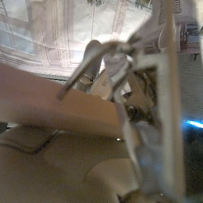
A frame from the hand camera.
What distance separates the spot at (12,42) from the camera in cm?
63.9 cm
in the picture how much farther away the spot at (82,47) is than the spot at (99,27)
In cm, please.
8.7 cm
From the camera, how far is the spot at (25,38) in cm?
61.2 cm
